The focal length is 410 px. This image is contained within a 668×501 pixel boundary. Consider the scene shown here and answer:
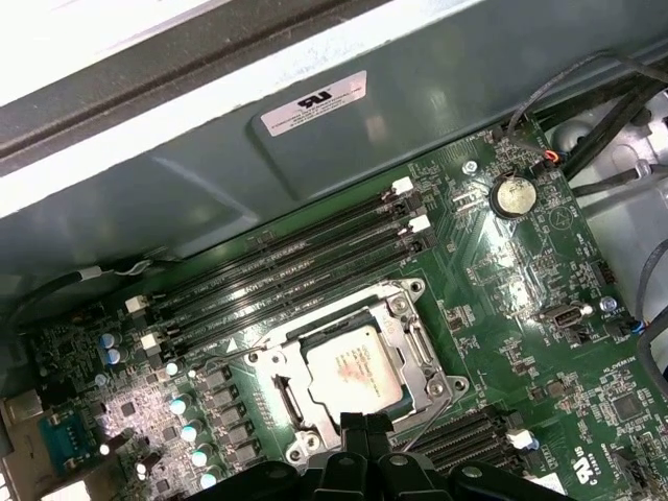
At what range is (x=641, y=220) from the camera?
8.98 inches

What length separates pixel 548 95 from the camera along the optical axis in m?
0.22

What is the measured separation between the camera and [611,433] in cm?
21.0

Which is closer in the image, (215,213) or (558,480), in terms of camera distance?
(215,213)

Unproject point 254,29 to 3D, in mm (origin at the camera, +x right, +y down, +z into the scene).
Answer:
(-14, -41, 73)

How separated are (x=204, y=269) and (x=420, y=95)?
0.14m

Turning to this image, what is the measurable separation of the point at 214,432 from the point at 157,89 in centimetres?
19.4

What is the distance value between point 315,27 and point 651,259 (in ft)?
0.56

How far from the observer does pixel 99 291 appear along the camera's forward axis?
218 mm

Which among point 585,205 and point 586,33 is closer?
point 586,33

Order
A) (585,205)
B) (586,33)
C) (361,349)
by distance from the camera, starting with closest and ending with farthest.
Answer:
(586,33) < (361,349) < (585,205)

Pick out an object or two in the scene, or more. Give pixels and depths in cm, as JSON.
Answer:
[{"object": "green motherboard", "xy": [522, 313], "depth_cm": 21.5}]

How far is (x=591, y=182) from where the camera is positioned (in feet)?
0.76

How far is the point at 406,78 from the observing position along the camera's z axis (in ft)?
0.40

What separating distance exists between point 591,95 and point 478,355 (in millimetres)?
161

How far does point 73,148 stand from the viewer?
7.5cm

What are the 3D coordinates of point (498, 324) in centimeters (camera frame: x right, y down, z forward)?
(8.6, 3.6, 21.6)

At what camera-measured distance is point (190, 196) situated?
145 millimetres
